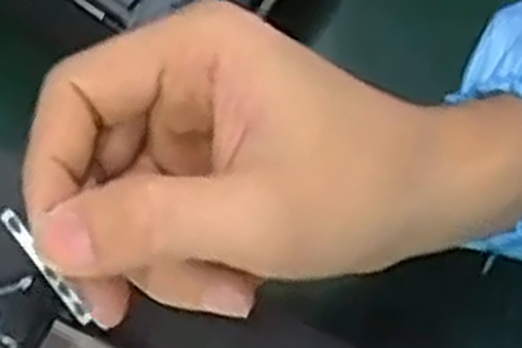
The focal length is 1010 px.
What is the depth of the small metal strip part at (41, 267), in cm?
26.2
